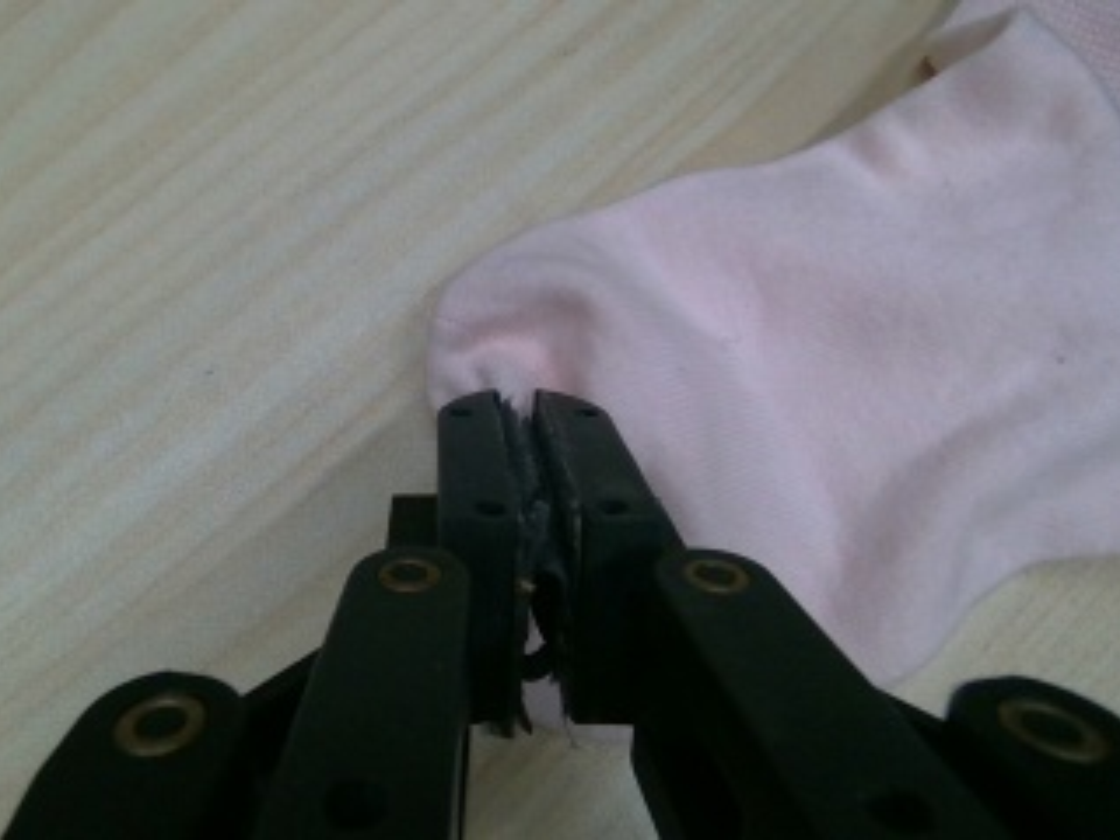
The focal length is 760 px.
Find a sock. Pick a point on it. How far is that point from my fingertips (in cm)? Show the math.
Where the fingertips would meet: pixel (516, 470), depth ≈ 11.4 cm
Sock: pixel (848, 386), depth ≈ 10.1 cm
Ahead = object depth - fingertip depth = 10.1 - 11.4 = -1.3 cm
Right of the fingertips ≈ 4.3 cm
Down from the fingertips ≈ -1.2 cm
Total distance = sqrt(ahead^2 + right^2 + down^2) = sqrt((-1.3)^2 + 4.3^2 + (-1.2)^2) = 4.6 cm
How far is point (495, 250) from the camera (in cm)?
11.6
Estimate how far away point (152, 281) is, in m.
0.122
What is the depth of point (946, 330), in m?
0.099
